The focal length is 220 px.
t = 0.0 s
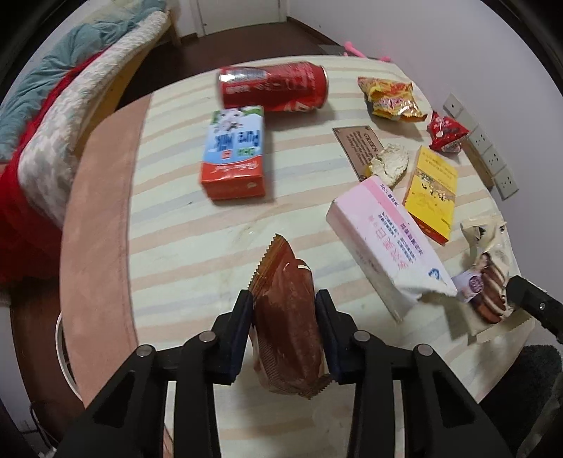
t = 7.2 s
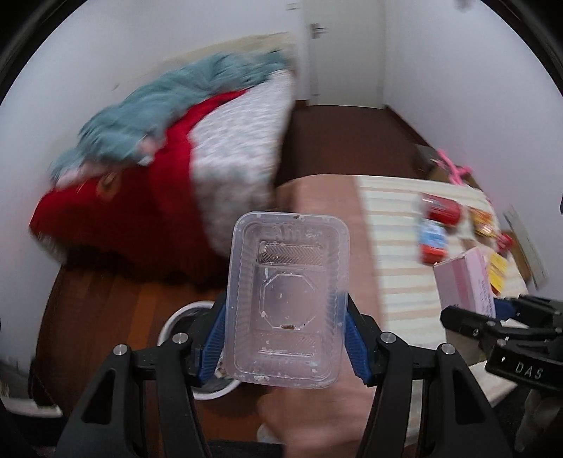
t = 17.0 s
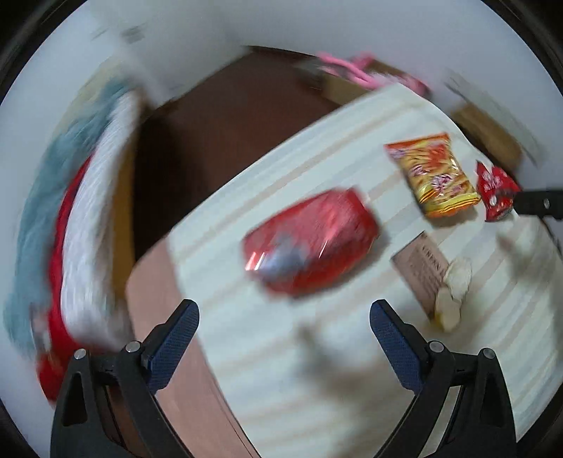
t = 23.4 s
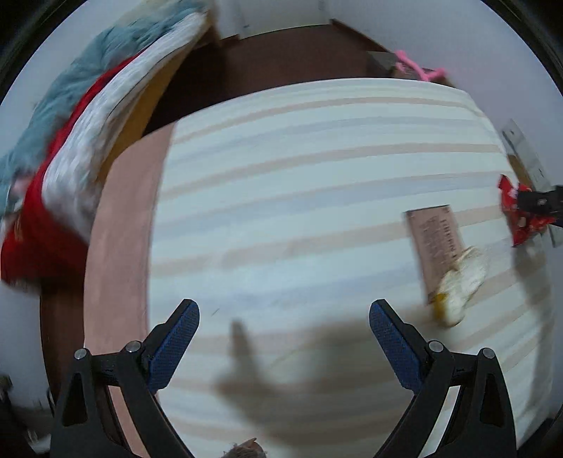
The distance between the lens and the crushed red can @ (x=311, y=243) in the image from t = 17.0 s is 17 centimetres.
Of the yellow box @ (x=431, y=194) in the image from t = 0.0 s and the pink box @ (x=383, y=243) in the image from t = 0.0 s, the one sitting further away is the yellow box.
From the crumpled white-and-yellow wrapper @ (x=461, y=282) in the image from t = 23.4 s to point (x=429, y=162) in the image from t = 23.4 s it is 11 centimetres.
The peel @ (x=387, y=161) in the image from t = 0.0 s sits 19 centimetres from the camera.
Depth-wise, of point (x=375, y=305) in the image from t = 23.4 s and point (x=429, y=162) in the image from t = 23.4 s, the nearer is point (x=375, y=305) in the image from t = 23.4 s.
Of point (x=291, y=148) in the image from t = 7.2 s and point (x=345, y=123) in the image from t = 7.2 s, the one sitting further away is point (x=345, y=123) in the image from t = 7.2 s.
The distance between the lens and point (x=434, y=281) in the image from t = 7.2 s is 32 centimetres.
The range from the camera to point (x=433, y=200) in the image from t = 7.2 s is 37 centimetres.
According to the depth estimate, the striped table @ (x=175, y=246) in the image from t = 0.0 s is 17 centimetres from the camera.
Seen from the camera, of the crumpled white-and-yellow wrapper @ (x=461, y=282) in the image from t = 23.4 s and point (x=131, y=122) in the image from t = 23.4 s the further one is point (x=131, y=122) in the image from t = 23.4 s.
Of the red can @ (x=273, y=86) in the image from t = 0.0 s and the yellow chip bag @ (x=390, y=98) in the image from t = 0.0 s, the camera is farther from the yellow chip bag.
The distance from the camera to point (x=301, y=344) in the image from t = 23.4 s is 13 centimetres.
